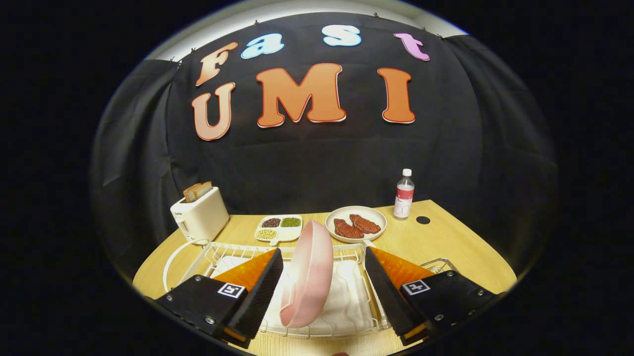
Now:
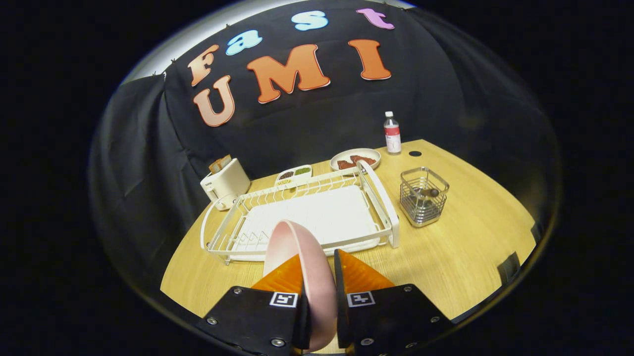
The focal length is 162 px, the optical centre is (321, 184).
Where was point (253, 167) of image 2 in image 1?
[237, 201]
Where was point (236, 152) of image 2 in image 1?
[221, 177]
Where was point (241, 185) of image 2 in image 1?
[216, 221]
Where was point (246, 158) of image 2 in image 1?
[230, 187]
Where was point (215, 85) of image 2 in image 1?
[217, 91]
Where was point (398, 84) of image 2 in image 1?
[419, 132]
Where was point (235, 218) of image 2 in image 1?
[203, 266]
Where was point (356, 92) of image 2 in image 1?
[371, 135]
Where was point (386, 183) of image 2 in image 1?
hidden
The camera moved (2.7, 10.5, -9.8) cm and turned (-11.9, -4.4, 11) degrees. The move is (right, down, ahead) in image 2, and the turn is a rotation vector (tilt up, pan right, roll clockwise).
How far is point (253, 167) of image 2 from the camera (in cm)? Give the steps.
Same point in image 1: (237, 201)
Lens distortion: too large to triangulate
Estimated depth ≈ 82.3 cm
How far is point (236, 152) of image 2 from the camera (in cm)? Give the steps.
Same point in image 1: (221, 177)
Lens distortion: too large to triangulate
Estimated depth ≈ 77.2 cm
